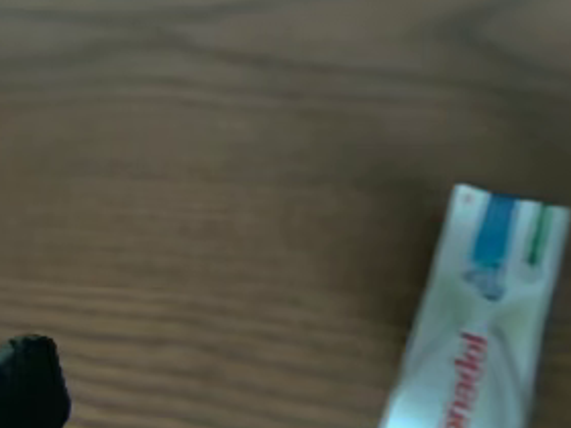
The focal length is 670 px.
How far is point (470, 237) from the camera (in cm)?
29.2
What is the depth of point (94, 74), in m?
0.434
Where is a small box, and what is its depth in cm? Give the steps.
Position in the image: (453, 424)
Opposite edges: (415, 324), (538, 354)
Size in the image = sqrt((538 - 415)**2 + (354 - 324)**2) = 127 px
Actual size ~ 5.0 cm
Depth = focal length * actual size / size in the image = 670 * 5.0 / 127 = 26.4 cm
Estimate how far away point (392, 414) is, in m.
0.259
